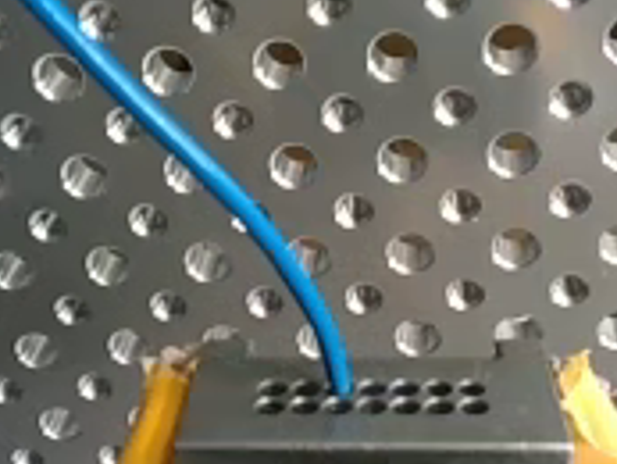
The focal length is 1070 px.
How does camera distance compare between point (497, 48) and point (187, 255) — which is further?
point (187, 255)

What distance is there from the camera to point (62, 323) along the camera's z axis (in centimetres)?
22.4

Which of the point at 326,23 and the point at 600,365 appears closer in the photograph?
the point at 326,23

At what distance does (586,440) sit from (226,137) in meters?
0.101

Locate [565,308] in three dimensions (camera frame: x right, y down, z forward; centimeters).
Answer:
(5.1, 1.5, 20.9)

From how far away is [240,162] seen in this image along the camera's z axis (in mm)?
200

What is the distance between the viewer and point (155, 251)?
212 mm

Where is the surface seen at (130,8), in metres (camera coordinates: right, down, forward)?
(-0.031, -0.038, 0.187)

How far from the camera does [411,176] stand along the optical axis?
7.85 inches

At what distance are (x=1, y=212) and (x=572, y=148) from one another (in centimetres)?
10.9

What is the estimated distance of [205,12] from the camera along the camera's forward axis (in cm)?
18.7

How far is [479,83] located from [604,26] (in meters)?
0.023

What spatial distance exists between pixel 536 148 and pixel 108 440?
115 mm

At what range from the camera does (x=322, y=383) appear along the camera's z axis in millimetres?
122

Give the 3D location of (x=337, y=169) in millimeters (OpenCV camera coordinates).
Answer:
(5, -12, 199)

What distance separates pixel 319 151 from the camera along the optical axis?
0.647 feet

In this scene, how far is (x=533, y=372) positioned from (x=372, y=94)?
8.0 cm

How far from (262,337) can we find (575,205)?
0.225 ft

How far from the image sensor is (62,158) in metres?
0.203

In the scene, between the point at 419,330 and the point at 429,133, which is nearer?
the point at 429,133

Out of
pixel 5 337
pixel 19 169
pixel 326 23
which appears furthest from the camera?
pixel 5 337

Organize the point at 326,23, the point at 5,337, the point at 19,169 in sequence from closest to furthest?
the point at 326,23, the point at 19,169, the point at 5,337

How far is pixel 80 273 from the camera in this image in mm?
217
